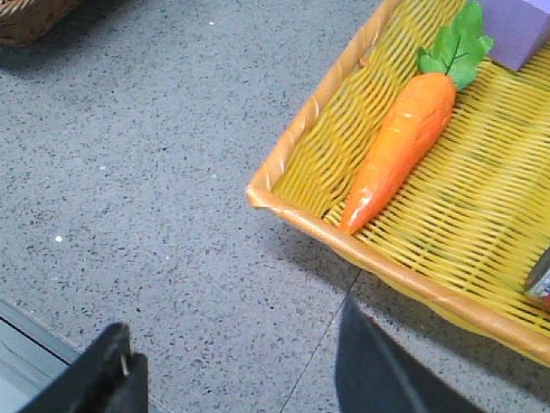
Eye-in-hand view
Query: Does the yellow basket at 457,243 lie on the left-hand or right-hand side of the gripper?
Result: Right for the yellow basket at 457,243.
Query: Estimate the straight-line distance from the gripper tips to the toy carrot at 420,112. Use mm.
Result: My estimate: 297 mm.
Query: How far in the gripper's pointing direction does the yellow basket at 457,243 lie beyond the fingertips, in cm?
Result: Looks like 22.5 cm.
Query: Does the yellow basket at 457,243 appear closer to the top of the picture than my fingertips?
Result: Yes.
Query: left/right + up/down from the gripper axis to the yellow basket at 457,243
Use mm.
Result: Go 142 mm to the right and 73 mm down.
